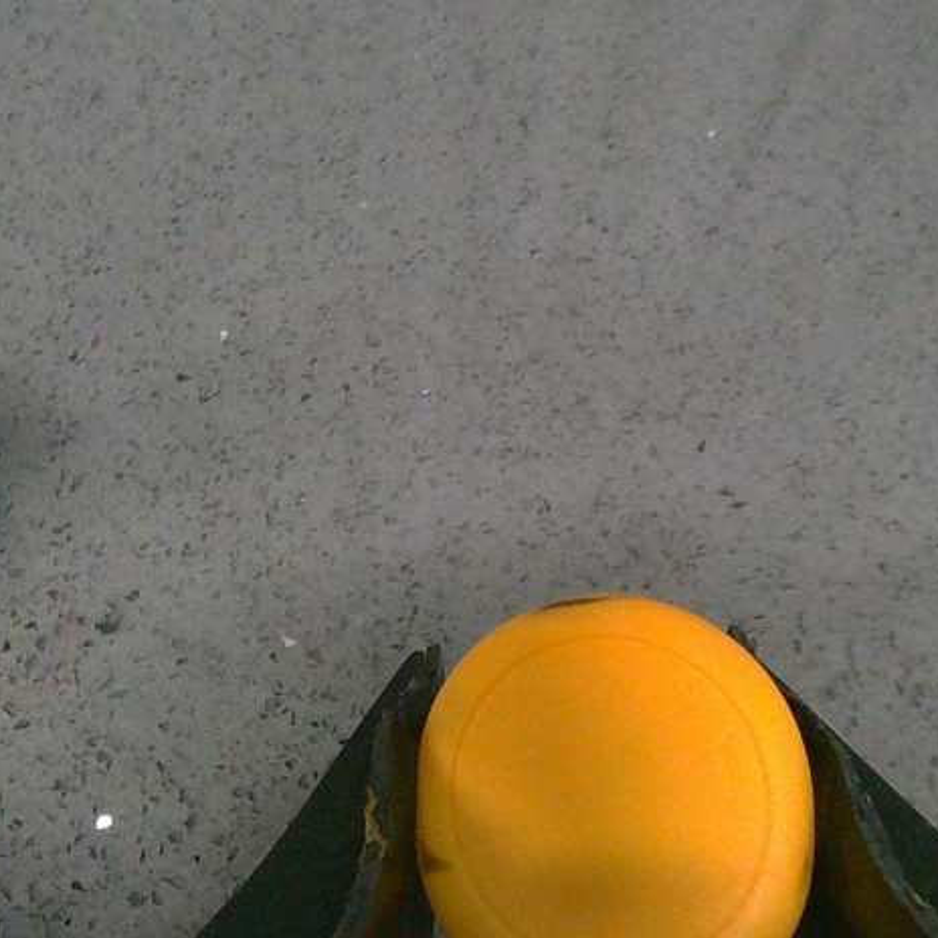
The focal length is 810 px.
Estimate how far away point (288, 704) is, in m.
0.168
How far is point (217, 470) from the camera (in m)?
0.194
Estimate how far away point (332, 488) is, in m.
0.195
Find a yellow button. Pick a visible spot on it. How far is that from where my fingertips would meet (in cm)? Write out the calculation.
Where the fingertips would meet: at (565, 667), depth ≈ 10.2 cm
Yellow button: at (613, 787), depth ≈ 7.2 cm
Forward = object depth - fingertip depth = 7.2 - 10.2 = -3.0 cm
Right of the fingertips ≈ 0.2 cm
Down from the fingertips ≈ 0.5 cm
Straight-line distance = √(forward² + right² + down²) = √((-3.0)² + 0.2² + 0.5²) = 3.0 cm
